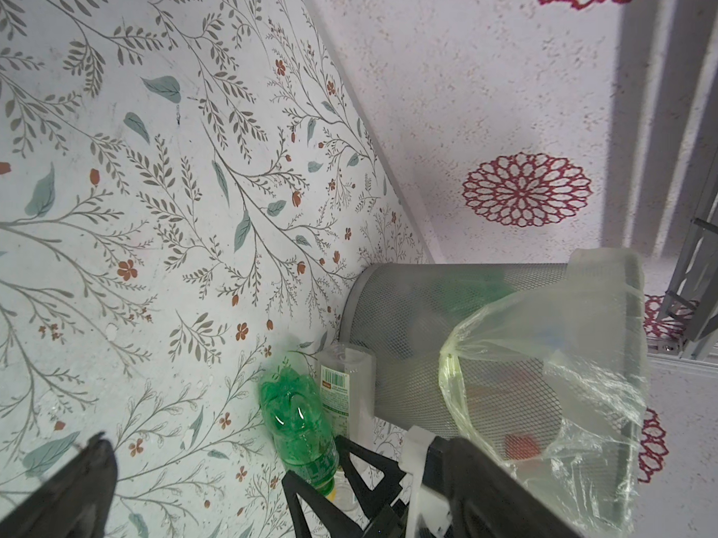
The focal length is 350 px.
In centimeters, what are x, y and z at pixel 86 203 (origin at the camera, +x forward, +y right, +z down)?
(19.7, -18.0, -4.1)

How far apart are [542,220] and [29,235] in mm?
700

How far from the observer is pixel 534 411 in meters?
0.342

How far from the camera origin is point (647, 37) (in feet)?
1.322

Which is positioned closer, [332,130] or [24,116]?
[24,116]

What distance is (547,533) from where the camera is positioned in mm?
72

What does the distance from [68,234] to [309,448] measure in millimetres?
279

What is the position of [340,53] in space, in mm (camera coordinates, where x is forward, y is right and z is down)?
(470, -29, -274)

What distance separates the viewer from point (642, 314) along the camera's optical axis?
347 mm

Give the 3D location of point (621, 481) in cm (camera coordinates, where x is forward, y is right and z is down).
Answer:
(32.7, 19.7, 15.4)

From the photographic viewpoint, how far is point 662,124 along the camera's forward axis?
47.7 centimetres

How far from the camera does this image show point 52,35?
17.4 centimetres

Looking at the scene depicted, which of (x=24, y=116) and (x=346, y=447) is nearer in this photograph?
(x=24, y=116)

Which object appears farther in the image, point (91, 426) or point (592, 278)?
point (592, 278)

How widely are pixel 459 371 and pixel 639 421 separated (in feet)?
0.419

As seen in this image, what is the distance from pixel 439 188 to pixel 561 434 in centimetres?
42.9

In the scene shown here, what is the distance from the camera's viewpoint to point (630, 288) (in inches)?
14.14

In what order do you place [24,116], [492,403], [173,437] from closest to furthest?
[24,116] → [173,437] → [492,403]

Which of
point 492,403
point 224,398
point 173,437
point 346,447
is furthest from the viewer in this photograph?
point 346,447

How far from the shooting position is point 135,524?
0.242 meters

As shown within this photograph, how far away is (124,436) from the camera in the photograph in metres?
0.230

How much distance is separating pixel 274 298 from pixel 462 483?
0.291m

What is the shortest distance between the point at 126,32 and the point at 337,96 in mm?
269
